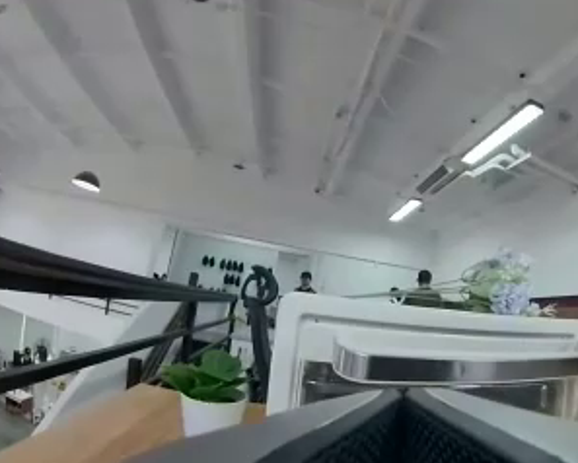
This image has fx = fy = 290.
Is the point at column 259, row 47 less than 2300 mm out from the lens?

no

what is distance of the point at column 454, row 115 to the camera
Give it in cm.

About 321.3 cm from the camera.

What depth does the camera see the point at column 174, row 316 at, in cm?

Estimated at 555.5 cm.

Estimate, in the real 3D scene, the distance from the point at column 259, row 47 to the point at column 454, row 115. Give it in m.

About 2.539 m, straight-line.

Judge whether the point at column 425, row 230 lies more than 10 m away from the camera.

no

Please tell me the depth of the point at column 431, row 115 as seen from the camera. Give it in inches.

That's 133.5 in.

